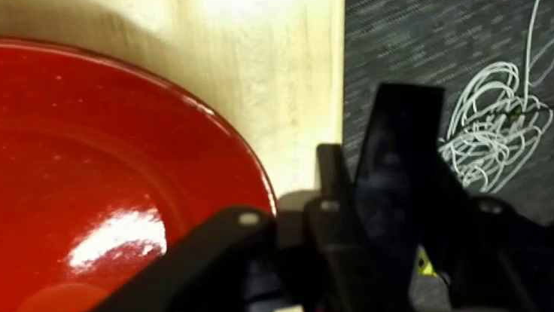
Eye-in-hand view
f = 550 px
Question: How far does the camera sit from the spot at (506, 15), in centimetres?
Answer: approximately 161.3 cm

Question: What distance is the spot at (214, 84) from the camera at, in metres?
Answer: approximately 0.230 m

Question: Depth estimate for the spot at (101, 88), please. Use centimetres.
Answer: approximately 19.7 cm

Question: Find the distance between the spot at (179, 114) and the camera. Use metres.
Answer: approximately 0.213 m

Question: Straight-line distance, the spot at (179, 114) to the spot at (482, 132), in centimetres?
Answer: approximately 181.8 cm

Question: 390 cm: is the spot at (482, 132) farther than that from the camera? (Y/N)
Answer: N

